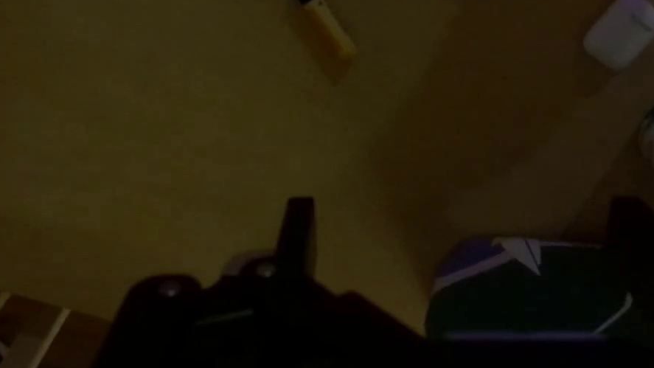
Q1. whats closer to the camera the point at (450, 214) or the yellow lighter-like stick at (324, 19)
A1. yellow lighter-like stick at (324, 19)

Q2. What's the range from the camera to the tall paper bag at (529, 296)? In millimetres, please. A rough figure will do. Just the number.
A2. 479

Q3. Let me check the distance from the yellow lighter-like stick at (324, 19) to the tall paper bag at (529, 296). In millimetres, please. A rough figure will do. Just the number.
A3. 300

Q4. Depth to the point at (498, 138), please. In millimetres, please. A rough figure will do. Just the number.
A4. 465

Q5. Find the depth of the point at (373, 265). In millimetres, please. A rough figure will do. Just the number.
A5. 548

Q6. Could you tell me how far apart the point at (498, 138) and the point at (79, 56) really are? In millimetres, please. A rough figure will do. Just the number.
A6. 357

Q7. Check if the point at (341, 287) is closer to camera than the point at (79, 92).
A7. no

